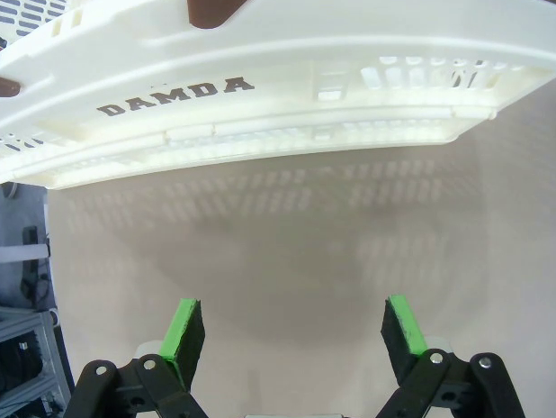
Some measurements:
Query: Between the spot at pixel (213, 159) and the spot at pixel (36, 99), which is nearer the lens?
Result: the spot at pixel (36, 99)
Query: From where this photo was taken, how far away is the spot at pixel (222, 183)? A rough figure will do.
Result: 259 mm
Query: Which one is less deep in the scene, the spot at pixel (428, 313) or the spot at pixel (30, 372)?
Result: the spot at pixel (428, 313)
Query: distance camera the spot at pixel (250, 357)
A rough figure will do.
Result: 251 mm
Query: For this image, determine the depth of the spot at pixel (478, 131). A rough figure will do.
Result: 242 mm
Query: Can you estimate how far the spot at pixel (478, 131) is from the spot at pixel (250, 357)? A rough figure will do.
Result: 274 mm
